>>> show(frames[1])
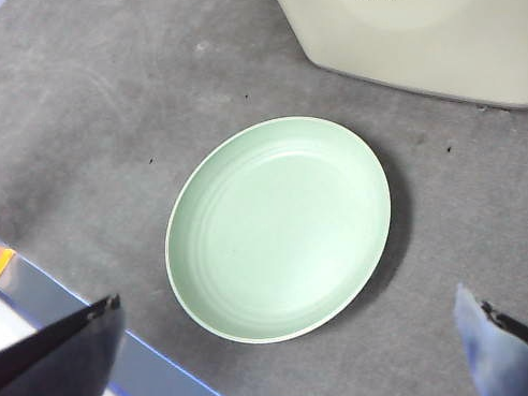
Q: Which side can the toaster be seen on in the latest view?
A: right
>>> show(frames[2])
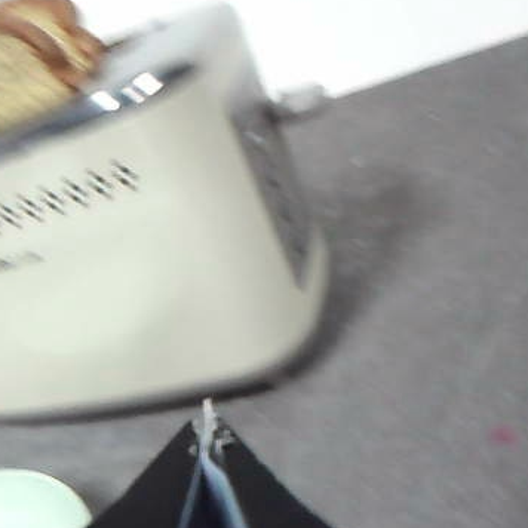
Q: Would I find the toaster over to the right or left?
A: left
